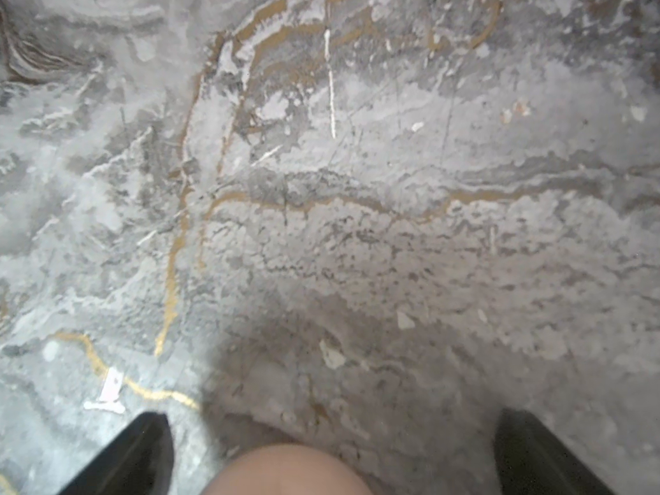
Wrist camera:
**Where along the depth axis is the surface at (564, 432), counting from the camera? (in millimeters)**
Roughly 100 millimeters

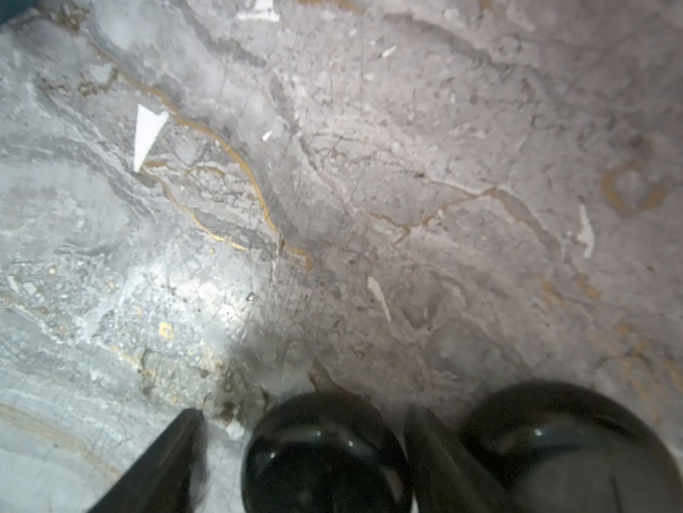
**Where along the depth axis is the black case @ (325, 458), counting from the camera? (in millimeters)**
Roughly 83 millimeters

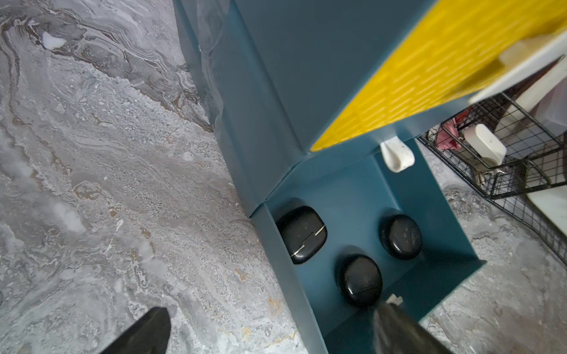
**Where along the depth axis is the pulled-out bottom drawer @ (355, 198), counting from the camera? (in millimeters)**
Roughly 273 millimeters

